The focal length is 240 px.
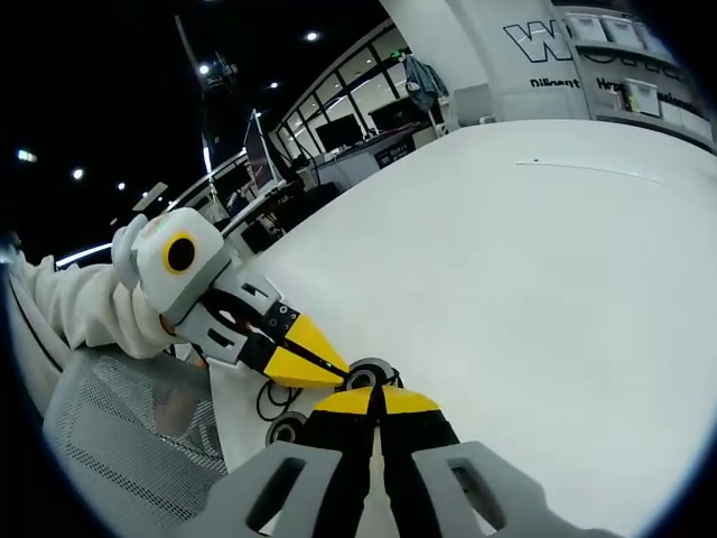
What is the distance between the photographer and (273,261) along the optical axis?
45.9 centimetres

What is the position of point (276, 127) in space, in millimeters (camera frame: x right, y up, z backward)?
(-2205, 3550, -4555)

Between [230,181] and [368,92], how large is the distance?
8.635ft

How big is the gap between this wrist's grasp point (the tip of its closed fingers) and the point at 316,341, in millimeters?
49

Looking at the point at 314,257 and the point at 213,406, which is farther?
the point at 314,257

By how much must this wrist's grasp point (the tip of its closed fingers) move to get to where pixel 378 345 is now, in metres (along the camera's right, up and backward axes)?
(0.003, 0.008, -0.053)

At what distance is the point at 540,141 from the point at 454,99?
1994 mm

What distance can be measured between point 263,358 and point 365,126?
14.341 feet

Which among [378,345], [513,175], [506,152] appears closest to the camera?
[378,345]

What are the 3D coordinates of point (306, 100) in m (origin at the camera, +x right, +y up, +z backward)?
(-1.324, 3.738, -3.922)

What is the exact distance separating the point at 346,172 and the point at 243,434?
239.7 centimetres

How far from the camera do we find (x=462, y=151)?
524 millimetres

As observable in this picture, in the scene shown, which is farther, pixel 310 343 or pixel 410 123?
pixel 410 123

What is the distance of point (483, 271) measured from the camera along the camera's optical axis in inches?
7.35

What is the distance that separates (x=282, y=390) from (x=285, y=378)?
0.066 metres

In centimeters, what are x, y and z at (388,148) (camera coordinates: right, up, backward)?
(17.7, 116.0, -194.1)

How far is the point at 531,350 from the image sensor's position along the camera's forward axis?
115 millimetres

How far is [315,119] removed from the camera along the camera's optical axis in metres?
4.202

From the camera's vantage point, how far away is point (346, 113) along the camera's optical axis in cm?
368.1

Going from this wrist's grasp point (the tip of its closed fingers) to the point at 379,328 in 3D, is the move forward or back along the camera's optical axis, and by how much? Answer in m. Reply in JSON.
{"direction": "forward", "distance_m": 0.066}

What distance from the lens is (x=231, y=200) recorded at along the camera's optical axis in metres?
3.240

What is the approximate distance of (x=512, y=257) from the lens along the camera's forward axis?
182mm

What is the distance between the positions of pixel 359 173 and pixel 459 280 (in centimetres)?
219.1

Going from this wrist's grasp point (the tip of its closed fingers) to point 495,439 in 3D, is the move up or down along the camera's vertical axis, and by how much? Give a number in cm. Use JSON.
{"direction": "down", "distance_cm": 2.3}

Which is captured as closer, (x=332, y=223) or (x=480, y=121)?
(x=332, y=223)

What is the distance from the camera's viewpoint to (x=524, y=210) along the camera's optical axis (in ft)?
0.735

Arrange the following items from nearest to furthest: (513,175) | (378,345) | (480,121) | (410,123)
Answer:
(378,345), (513,175), (480,121), (410,123)
